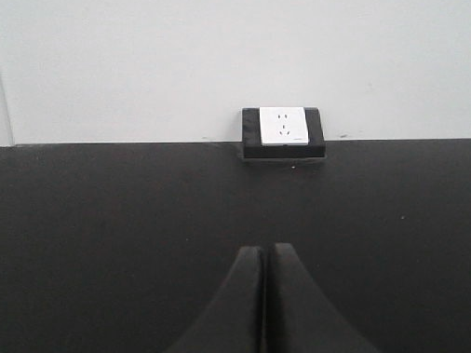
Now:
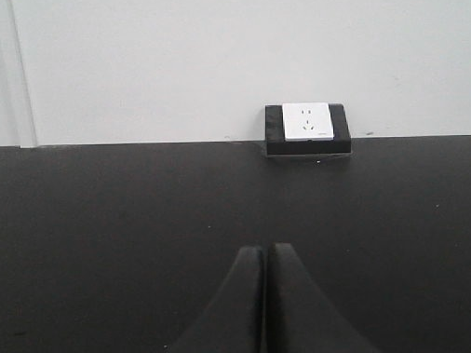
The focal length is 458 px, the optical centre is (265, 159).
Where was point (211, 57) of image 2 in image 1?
[190, 60]
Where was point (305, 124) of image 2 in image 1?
[281, 129]
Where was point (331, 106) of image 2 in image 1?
[307, 110]
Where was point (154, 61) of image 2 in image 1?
[132, 62]
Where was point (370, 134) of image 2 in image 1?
[344, 137]
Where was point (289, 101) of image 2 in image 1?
[266, 104]
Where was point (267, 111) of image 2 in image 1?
[244, 114]
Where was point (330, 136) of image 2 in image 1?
[305, 141]
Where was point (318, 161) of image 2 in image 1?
[294, 166]
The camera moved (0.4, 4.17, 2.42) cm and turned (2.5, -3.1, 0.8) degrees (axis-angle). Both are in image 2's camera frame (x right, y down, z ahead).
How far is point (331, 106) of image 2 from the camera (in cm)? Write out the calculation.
In image 1: (307, 110)
Lens distortion: small
Without the rotation = (307, 110) rotated by (-2.5, 3.1, -0.8) degrees = (331, 129)
Parallax in y = 129 - 106 = 23 px
Pixels from centre = 129 - 159 = -30 px
Depth = (focal length · move down - pixels from centre · move ahead) / parallax = (458 · 4.17 - (-30) · 2.42) / 23 = (1909.86 - (-72.6)) / 23 = 1982.46 / 23 = 86.2 cm
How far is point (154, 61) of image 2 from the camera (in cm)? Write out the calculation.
In image 1: (132, 62)
Lens distortion: small
Without the rotation = (132, 62) rotated by (-2.5, 3.1, -0.8) degrees = (158, 86)
Parallax in y = 86 - 61 = 25 px
Pixels from centre = 86 - 159 = -73 px
Depth = (focal length · move down - pixels from centre · move ahead) / parallax = (458 · 4.17 - (-73) · 2.42) / 25 = (1909.86 - (-176.66)) / 25 = 2086.52 / 25 = 83.5 cm
